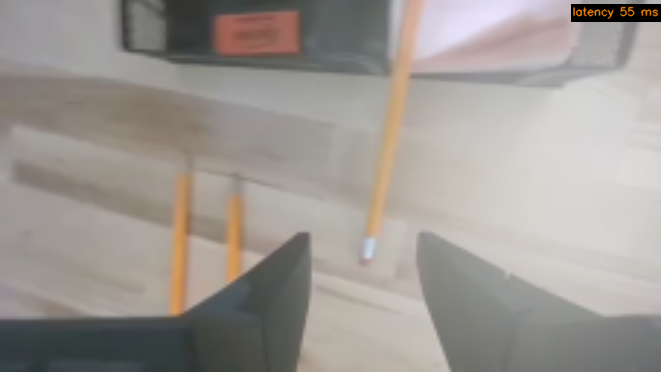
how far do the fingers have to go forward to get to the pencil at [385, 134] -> 7.9 cm
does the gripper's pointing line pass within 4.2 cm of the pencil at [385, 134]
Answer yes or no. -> yes
